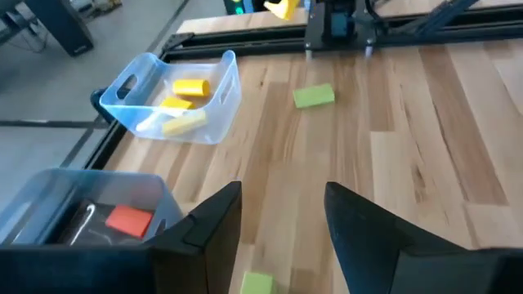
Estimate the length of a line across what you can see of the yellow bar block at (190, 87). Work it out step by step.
Real size: about 6.9 cm
Edges: (172, 87), (209, 87)
Size in the image = 209 - 172 = 37 px
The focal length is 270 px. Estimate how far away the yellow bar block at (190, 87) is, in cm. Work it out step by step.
Depth = focal length * real size / size in the image = 270 * 6.9 / 37 = 50.4 cm
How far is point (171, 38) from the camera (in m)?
0.613
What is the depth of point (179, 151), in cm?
41.0
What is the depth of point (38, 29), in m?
3.136
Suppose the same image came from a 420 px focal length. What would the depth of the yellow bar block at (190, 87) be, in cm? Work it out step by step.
Depth = focal length * real size / size in the image = 420 * 6.9 / 37 = 78.3 cm
